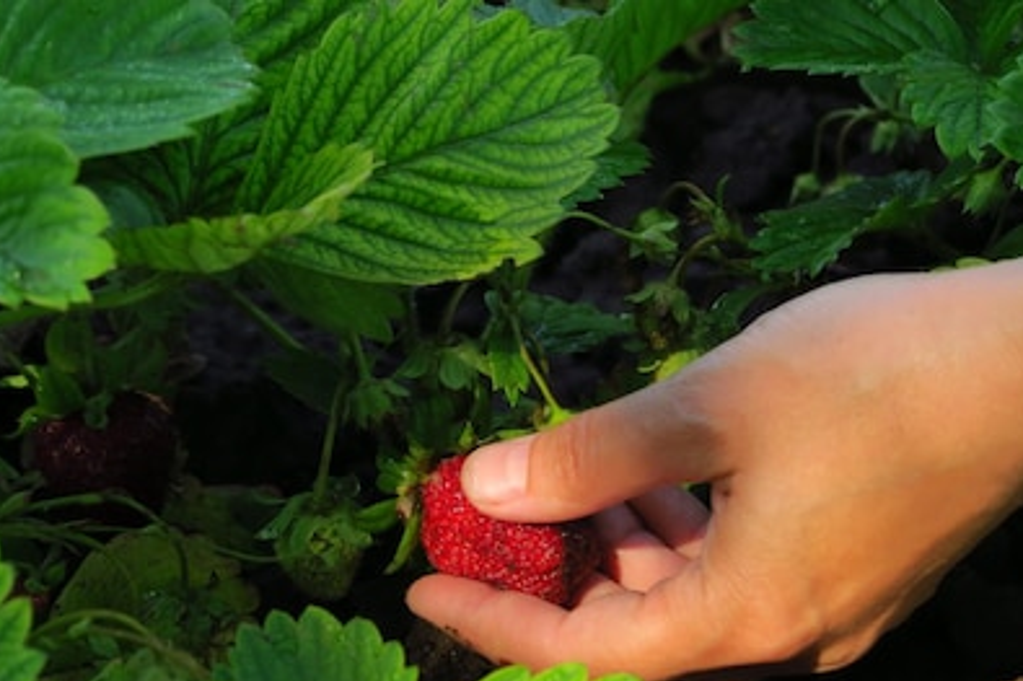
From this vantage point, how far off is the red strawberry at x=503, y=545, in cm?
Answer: 69.9
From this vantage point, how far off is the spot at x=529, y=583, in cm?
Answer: 71.5
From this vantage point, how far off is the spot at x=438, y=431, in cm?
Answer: 71.0
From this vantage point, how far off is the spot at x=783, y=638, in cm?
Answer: 69.6
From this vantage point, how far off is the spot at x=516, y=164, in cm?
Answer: 66.6
